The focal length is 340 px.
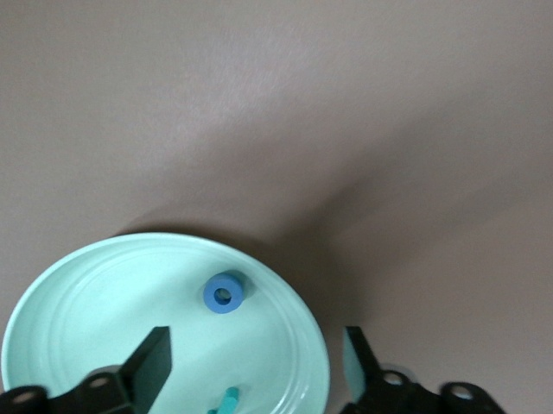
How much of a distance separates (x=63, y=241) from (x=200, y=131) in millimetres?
111

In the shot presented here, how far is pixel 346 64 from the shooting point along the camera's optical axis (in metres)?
0.191

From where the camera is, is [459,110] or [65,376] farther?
[65,376]

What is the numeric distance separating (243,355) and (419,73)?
210 mm

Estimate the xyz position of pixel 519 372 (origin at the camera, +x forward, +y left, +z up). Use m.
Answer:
(0.243, -0.176, -0.118)

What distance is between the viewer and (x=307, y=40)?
0.614 ft

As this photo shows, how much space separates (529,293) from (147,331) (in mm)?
261

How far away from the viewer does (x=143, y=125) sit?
194 mm

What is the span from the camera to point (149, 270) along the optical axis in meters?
0.207

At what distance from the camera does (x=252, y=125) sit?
0.197m

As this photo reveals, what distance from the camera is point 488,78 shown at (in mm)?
195

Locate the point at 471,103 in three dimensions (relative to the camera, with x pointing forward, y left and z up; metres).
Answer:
(0.198, -0.115, 0.064)

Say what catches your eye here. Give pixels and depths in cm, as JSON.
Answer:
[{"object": "green plate", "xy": [79, 294], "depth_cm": 20.6}]

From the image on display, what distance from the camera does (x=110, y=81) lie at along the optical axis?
0.188 meters

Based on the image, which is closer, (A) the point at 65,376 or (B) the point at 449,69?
(B) the point at 449,69

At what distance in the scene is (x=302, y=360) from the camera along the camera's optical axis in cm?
21.7

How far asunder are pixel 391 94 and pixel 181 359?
0.217m
